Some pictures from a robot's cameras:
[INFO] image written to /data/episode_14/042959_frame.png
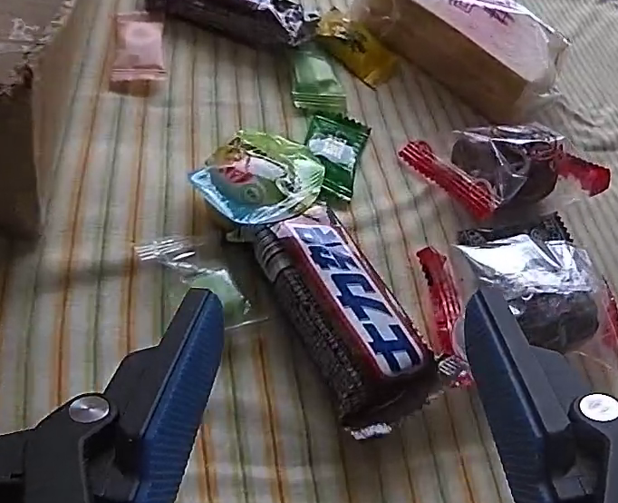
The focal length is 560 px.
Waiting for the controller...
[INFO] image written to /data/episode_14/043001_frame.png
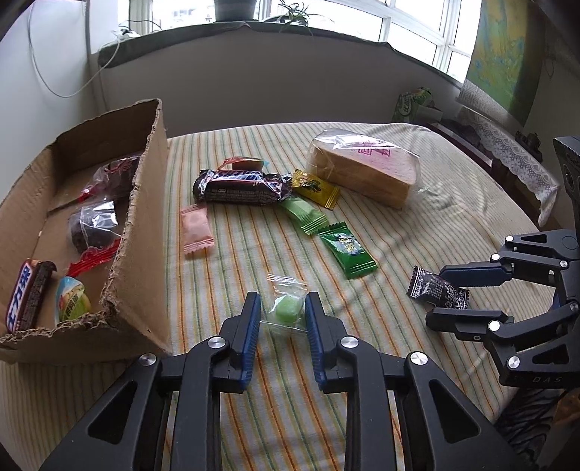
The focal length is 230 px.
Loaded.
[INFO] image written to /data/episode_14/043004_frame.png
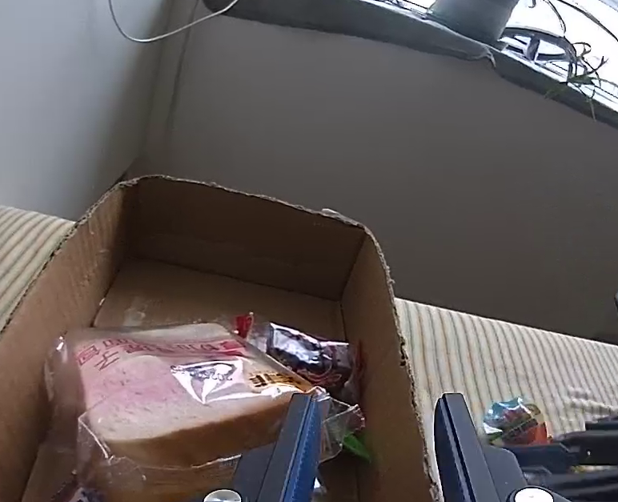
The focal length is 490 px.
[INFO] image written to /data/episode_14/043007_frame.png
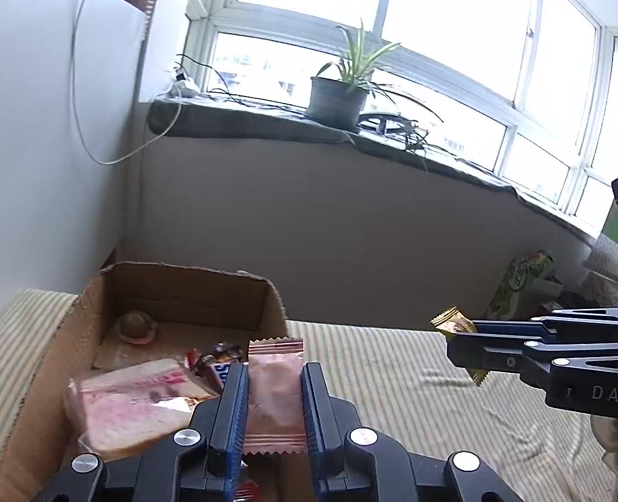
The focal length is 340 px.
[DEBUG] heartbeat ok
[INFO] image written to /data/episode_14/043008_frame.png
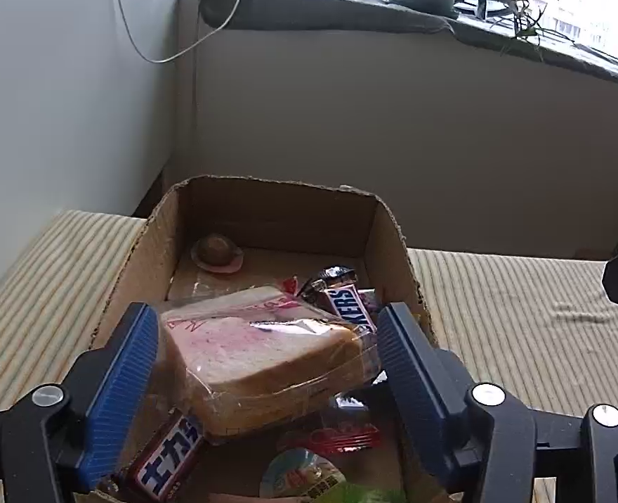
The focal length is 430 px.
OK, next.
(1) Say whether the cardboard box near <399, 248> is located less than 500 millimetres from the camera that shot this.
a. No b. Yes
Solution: b. Yes
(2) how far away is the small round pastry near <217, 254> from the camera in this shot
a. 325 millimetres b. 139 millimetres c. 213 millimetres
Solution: a. 325 millimetres
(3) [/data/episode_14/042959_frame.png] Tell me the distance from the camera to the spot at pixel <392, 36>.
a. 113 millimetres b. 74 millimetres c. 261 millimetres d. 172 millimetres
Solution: c. 261 millimetres
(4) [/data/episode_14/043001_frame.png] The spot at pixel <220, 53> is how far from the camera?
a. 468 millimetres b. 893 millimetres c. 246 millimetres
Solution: a. 468 millimetres
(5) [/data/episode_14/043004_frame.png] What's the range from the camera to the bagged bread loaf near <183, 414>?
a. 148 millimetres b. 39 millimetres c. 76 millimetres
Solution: a. 148 millimetres
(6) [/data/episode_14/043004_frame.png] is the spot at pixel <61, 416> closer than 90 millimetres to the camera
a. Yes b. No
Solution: b. No
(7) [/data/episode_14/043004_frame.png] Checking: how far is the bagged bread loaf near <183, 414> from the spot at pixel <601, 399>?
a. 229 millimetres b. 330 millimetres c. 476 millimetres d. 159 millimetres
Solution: b. 330 millimetres
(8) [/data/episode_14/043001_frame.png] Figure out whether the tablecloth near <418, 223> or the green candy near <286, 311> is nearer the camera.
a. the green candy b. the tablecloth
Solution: a. the green candy
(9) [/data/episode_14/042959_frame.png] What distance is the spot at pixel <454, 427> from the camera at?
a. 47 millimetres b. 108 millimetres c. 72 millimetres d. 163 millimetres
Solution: d. 163 millimetres
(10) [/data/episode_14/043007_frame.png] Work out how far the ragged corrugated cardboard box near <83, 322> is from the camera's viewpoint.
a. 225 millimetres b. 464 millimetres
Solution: a. 225 millimetres
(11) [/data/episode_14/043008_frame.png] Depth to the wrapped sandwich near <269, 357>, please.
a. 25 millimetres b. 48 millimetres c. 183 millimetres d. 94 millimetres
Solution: c. 183 millimetres
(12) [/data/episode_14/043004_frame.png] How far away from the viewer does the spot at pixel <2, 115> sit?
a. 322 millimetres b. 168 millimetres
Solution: a. 322 millimetres
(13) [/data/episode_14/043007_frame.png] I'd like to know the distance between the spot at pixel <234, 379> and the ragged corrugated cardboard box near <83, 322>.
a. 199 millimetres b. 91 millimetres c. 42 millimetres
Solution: a. 199 millimetres
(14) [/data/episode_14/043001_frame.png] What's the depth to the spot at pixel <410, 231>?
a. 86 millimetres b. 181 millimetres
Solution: b. 181 millimetres
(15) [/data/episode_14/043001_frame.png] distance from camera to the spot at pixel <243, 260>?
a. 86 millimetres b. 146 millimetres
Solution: b. 146 millimetres
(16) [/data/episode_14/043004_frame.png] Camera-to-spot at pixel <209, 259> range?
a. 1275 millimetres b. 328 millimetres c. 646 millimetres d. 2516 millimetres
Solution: b. 328 millimetres
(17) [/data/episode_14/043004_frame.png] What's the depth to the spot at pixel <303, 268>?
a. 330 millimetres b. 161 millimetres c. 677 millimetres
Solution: a. 330 millimetres
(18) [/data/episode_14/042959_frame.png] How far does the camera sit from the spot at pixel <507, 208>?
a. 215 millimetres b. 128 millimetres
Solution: a. 215 millimetres
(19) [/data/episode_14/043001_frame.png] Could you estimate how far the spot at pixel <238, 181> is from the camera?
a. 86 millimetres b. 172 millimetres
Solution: b. 172 millimetres
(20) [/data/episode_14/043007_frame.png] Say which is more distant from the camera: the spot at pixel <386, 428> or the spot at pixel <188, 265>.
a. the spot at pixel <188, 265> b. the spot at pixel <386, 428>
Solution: a. the spot at pixel <188, 265>
